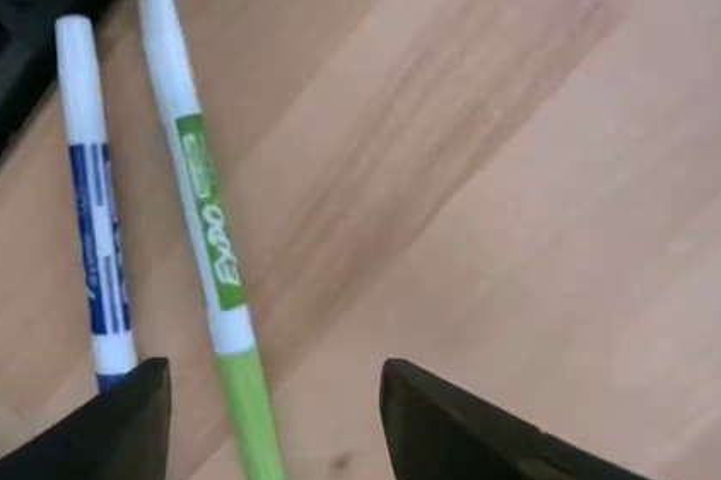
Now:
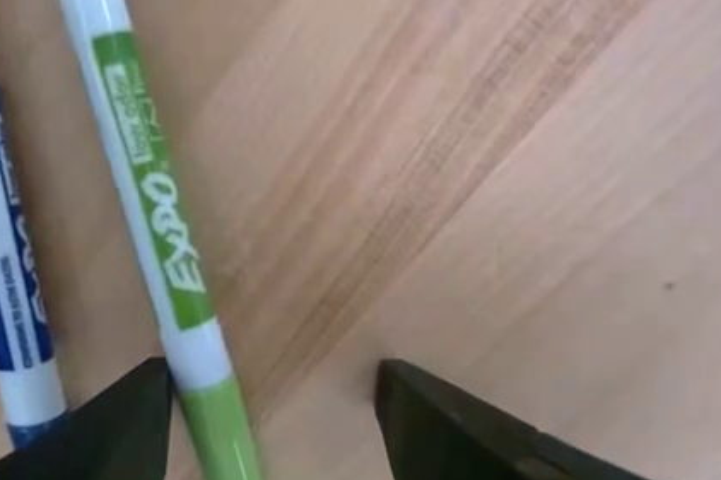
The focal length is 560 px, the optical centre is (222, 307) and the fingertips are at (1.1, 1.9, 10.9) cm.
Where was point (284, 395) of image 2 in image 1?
[294, 362]
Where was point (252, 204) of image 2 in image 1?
[274, 229]
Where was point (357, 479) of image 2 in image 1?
[346, 433]
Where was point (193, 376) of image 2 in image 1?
[227, 343]
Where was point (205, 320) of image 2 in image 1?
[239, 304]
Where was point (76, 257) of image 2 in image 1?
[153, 253]
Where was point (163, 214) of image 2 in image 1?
[214, 231]
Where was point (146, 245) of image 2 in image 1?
[202, 251]
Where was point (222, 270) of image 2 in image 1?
[252, 272]
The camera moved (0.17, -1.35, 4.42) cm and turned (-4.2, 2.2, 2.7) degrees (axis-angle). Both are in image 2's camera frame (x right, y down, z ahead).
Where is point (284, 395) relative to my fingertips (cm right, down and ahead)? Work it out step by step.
Same point in image 1: (294, 362)
Lens distortion: small
With the camera's turn undone = (294, 362) rotated by (4.2, -2.2, -2.7) degrees = (274, 318)
Disparity in y = 318 - 395 = -77 px
Pixels from centre = 318 - 307 = 11 px
Depth = (focal length · move down - pixels from centre · move ahead) / disparity = (560 · (-1.35) - 11 · 4.42) / (-77) = (-756 - 48.62) / (-77) = -804.62 / (-77) = 10.4 cm
Right of the camera = (x - centre x) · depth / focal length = (284 - 222) · 10.4 / 560 = 1.2 cm
Down from the camera = (y - centre y) · depth / focal length = (395 - 307) · 10.4 / 560 = 1.6 cm
Offset = (right, down, depth) - fingertips = (1.2, 1.6, 10.4) - (1.1, 1.9, 10.9) = (0.1, -0.3, -0.5) cm
Would closing now pinch that exact spot? yes
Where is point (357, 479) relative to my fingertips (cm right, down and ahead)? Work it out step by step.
Same point in image 1: (346, 433)
Lens distortion: small
With the camera's turn undone = (346, 433) rotated by (4.2, -2.2, -2.7) degrees = (327, 384)
Disparity in y = 384 - 479 = -95 px
Pixels from centre = 384 - 307 = 77 px
Depth = (focal length · move down - pixels from centre · move ahead) / disparity = (560 · (-1.35) - 77 · 4.42) / (-95) = (-756 - 340.34) / (-95) = -1096.34 / (-95) = 11.5 cm
Right of the camera = (x - centre x) · depth / focal length = (357 - 222) · 11.5 / 560 = 2.8 cm
Down from the camera = (y - centre y) · depth / focal length = (479 - 307) · 11.5 / 560 = 3.5 cm
Offset = (right, down, depth) - fingertips = (2.8, 3.5, 11.5) - (1.1, 1.9, 10.9) = (1.7, 1.6, 0.6) cm
Would closing now pinch that exact spot? no
